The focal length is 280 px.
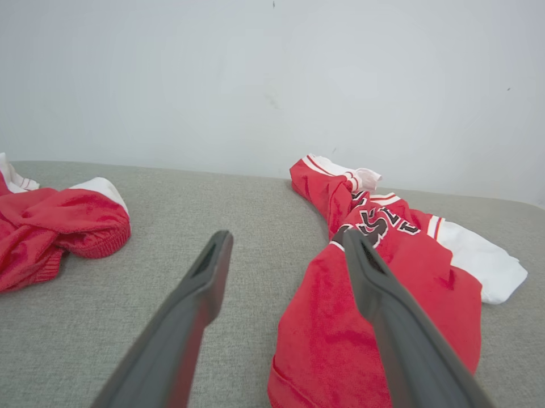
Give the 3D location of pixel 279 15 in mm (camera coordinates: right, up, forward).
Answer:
(13, 332, 474)

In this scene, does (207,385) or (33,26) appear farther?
(33,26)

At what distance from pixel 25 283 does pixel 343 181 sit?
29.2 centimetres

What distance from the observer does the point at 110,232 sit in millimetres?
225

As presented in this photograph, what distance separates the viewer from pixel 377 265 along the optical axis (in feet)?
0.28

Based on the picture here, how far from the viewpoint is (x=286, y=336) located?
16.9 centimetres

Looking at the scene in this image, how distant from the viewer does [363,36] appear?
1.672 ft

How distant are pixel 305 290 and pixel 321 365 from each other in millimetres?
45

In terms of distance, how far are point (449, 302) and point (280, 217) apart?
0.17m

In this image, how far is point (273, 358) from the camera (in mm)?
167

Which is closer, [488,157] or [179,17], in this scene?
[179,17]

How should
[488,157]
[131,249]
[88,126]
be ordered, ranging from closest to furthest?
[131,249]
[88,126]
[488,157]

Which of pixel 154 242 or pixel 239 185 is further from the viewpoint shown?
pixel 239 185

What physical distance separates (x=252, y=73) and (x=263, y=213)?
330mm

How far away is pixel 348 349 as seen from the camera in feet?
0.56

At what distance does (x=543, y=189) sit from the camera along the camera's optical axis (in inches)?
31.56

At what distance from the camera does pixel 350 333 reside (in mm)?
177

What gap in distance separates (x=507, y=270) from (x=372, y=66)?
1.461ft

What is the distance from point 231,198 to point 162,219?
85 mm

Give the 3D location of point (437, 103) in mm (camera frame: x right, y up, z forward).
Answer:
(370, 226, 602)

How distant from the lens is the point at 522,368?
0.19 m

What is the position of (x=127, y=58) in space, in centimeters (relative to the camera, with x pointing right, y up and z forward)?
(-25.3, 25.4, 47.9)

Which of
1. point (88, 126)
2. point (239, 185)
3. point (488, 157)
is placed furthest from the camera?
point (488, 157)
